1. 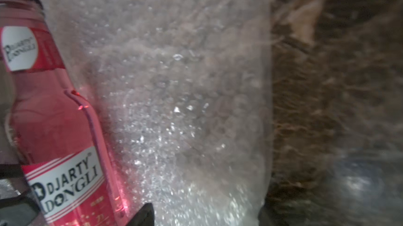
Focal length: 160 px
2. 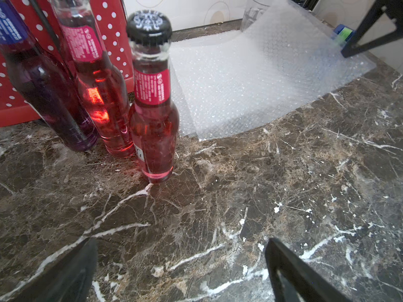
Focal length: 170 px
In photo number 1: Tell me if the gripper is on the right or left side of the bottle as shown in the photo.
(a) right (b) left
a
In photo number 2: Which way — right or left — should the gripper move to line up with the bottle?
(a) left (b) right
a
